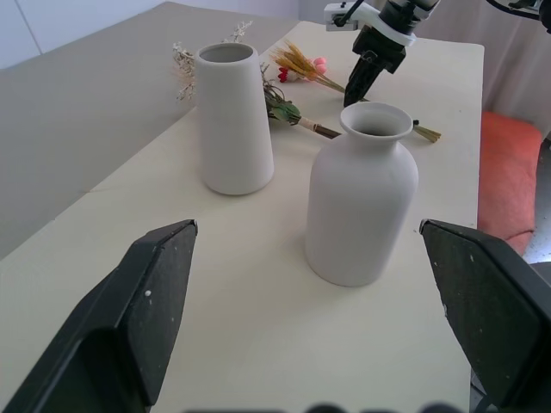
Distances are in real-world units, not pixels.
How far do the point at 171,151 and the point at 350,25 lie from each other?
276 mm

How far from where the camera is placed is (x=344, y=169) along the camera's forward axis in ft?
0.716

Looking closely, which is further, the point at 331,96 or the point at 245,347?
the point at 331,96

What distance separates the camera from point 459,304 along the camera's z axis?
82mm

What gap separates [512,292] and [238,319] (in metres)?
0.227

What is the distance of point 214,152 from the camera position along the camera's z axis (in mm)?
326

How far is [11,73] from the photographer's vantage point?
592 mm

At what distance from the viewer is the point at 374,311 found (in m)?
0.269

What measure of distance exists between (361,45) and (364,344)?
36.4 centimetres

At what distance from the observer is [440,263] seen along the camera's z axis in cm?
9.3

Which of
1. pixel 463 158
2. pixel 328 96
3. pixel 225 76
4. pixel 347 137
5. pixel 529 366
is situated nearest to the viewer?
pixel 529 366

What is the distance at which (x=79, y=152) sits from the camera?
421 mm

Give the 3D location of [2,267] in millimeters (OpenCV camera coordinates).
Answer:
(-248, 53, 302)

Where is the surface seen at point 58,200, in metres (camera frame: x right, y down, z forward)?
(-0.235, -0.010, 0.363)

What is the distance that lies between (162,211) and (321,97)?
30.0cm

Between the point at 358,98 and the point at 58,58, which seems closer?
the point at 358,98

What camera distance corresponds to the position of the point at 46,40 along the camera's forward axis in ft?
2.123

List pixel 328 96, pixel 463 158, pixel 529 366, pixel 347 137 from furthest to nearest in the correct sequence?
1. pixel 328 96
2. pixel 463 158
3. pixel 347 137
4. pixel 529 366

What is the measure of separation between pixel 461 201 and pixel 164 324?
36.1cm

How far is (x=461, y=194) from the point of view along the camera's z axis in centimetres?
36.6

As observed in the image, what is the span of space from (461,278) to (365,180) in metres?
0.140

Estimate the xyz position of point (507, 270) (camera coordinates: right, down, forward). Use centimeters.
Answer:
(4.6, 1.2, 6.7)
